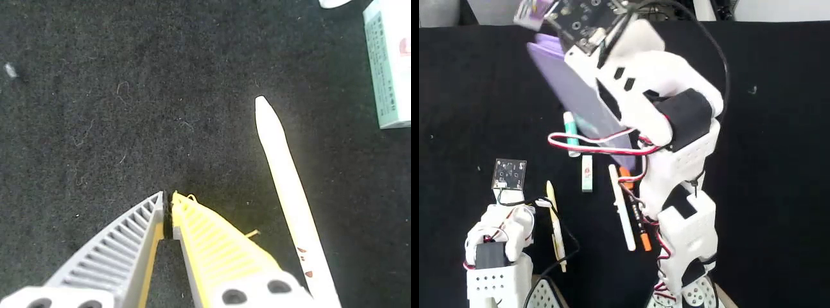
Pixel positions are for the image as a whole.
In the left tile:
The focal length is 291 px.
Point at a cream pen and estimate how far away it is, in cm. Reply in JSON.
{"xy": [286, 186], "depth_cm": 15.1}
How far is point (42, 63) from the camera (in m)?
0.186
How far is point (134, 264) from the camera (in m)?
0.089
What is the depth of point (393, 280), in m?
0.157
